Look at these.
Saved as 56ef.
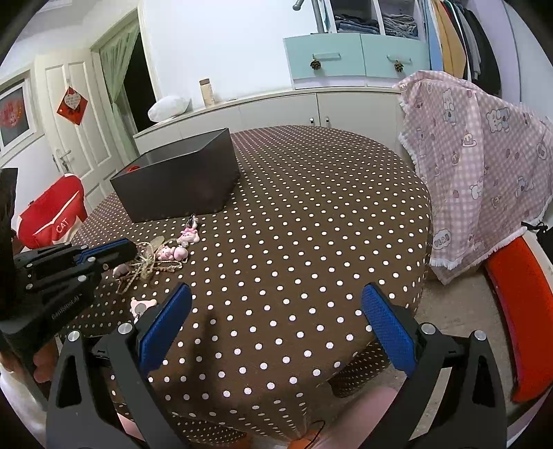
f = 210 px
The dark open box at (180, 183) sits 19.3 cm from the camera.
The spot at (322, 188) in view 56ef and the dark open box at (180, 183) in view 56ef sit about 14.4 cm from each other.
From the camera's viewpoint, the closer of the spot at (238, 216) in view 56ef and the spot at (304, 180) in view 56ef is the spot at (238, 216) in view 56ef.
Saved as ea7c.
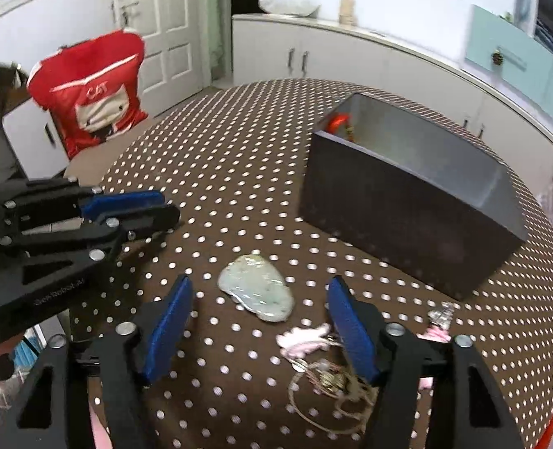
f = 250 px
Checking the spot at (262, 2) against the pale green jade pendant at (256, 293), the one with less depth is the pale green jade pendant at (256, 293).
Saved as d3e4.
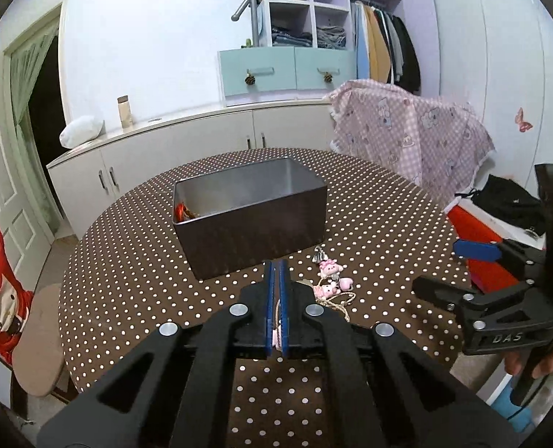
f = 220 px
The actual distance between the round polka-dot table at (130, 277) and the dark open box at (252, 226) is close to 15.0 cm.
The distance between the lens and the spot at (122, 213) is 31.2 cm.
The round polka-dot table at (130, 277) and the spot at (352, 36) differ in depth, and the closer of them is the round polka-dot table at (130, 277).
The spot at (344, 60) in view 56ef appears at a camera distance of 74.5 cm.
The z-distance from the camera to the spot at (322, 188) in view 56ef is 21.2 cm.
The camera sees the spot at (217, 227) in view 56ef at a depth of 19.1 cm.
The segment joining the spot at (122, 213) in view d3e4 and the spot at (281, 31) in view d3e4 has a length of 108.5 cm.
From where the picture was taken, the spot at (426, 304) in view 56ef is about 70.0 cm away.
